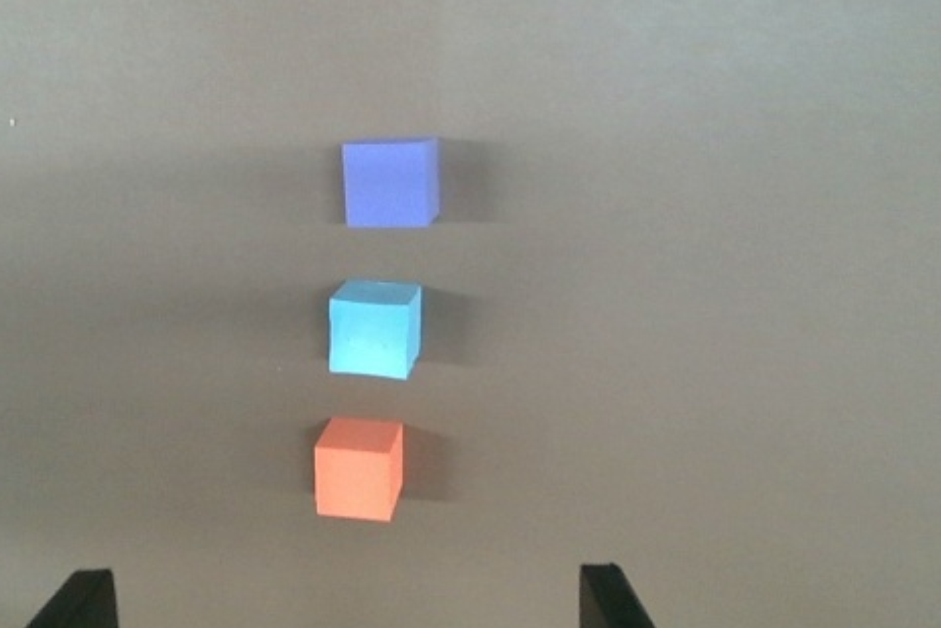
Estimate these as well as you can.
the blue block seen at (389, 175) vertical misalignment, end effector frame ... 3.8 inches up
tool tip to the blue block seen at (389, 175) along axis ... 16.4 inches
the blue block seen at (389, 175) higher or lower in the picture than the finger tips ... higher
